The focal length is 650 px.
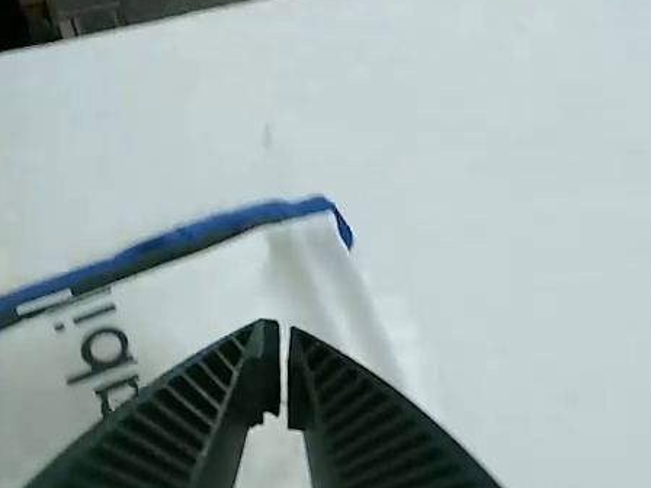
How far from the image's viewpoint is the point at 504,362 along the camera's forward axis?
26.5 centimetres

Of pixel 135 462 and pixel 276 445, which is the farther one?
pixel 276 445

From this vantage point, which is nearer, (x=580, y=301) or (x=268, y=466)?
(x=268, y=466)

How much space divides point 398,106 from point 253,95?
69 millimetres

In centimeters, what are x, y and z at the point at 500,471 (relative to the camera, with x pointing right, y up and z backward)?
(6.6, -8.6, -24.8)

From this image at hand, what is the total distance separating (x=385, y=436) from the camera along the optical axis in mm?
99

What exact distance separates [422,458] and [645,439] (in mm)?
203

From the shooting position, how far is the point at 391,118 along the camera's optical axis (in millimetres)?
309

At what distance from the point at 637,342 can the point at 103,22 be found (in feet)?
3.634

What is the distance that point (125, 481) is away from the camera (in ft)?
0.291

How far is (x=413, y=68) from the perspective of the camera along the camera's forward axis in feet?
1.056

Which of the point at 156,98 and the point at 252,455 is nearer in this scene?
the point at 252,455

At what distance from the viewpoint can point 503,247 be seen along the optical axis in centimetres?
28.6

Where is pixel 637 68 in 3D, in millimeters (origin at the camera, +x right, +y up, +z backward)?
(157, 88, -334)

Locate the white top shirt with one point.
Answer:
(55,337)

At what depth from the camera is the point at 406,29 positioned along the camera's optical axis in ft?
1.088

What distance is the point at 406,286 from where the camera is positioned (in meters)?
0.275

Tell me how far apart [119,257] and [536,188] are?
185 mm
